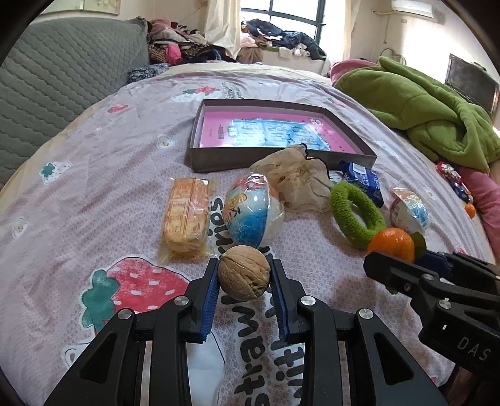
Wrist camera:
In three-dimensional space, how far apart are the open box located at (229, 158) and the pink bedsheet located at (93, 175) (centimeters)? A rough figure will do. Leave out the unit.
20
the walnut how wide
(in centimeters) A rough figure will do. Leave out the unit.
3
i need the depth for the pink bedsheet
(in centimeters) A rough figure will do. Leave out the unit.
21
